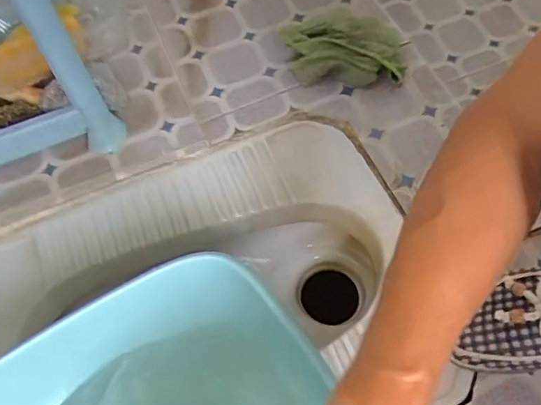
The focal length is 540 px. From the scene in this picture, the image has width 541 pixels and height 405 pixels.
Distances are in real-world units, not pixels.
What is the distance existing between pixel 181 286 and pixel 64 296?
0.212 m

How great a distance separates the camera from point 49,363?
0.466 m

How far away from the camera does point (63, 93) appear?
0.623m

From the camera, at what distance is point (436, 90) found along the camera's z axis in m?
0.673

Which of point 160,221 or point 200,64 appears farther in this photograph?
point 200,64

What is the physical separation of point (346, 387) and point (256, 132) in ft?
1.368

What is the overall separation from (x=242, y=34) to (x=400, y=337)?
22.70 inches

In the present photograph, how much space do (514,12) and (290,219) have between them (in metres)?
0.554

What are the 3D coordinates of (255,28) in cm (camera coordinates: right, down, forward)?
(-2.2, -25.2, 78.0)

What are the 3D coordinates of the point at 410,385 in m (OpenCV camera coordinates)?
(0.076, 0.100, 0.295)

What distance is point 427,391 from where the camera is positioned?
295 millimetres

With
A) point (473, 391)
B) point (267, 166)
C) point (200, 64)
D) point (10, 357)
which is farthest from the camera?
point (200, 64)

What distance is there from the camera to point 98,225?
0.643 meters

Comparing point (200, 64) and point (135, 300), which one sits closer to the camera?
point (135, 300)

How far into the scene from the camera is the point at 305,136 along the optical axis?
26.41 inches

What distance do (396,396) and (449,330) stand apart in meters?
0.049

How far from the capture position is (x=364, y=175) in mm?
633

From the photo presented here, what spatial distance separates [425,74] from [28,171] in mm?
514

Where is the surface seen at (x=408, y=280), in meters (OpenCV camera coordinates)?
(0.082, 0.047, 0.321)

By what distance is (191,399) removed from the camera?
506mm

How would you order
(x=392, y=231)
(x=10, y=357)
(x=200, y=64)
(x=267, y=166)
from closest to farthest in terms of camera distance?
(x=10, y=357), (x=392, y=231), (x=267, y=166), (x=200, y=64)

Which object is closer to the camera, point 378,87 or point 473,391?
point 473,391

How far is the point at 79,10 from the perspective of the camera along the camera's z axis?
0.692 metres
